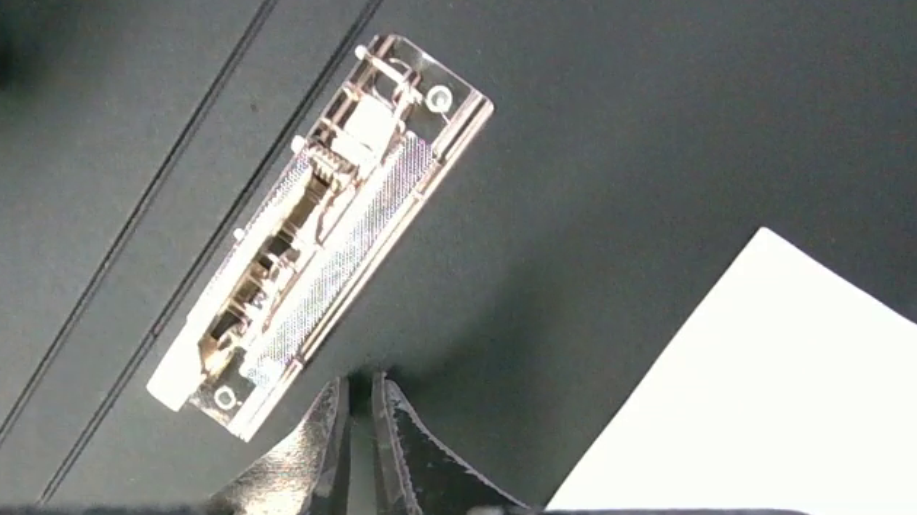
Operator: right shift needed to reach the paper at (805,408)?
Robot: Yes
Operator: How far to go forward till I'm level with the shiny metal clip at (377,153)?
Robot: The shiny metal clip at (377,153) is 0.039 meters ahead.
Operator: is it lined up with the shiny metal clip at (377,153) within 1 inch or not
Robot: No
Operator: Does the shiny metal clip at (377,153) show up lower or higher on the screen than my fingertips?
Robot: The shiny metal clip at (377,153) is higher in the photo.
